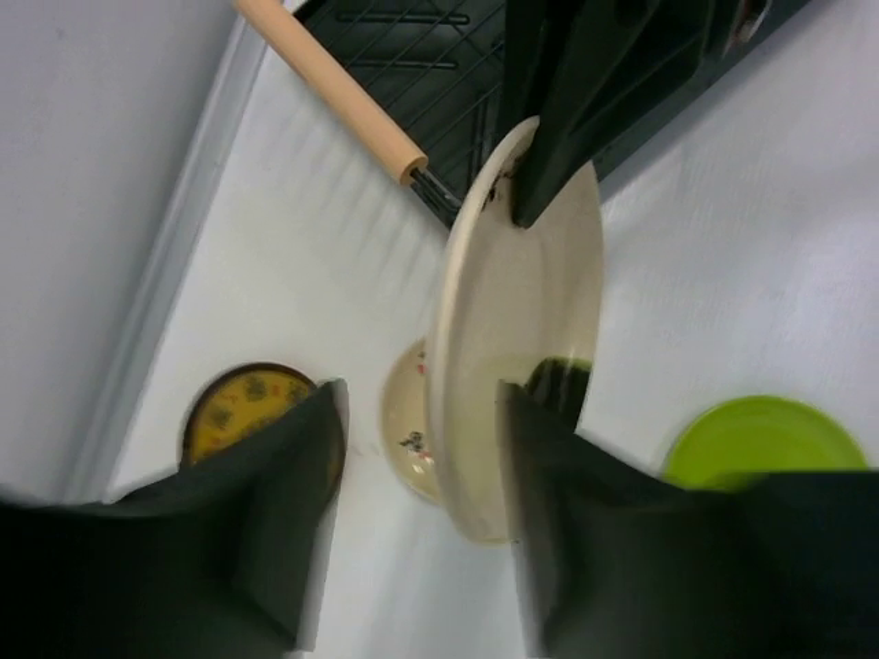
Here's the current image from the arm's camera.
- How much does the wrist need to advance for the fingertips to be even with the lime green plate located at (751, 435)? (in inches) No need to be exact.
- Roughly 5 inches ahead of the tips.
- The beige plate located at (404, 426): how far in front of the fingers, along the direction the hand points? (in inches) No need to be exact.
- 6 inches in the pointing direction.
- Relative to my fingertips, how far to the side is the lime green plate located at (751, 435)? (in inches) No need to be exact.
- Estimate: 10 inches to the right.
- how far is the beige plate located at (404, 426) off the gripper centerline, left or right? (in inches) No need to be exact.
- About 1 inch to the left, I think.
